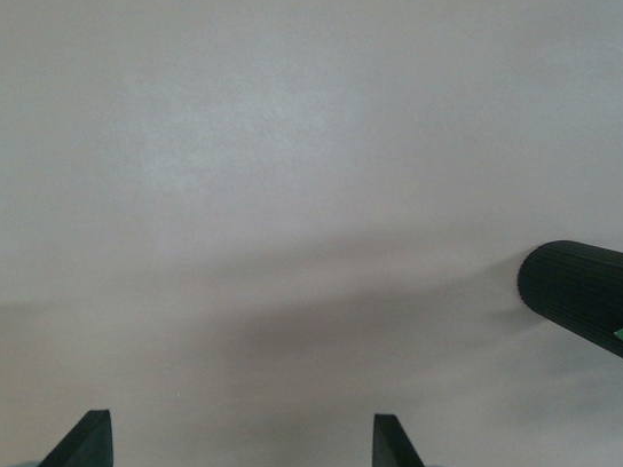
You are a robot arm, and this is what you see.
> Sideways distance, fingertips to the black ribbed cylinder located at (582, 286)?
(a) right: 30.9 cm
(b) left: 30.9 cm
a
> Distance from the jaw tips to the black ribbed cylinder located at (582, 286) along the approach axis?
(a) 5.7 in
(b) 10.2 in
b
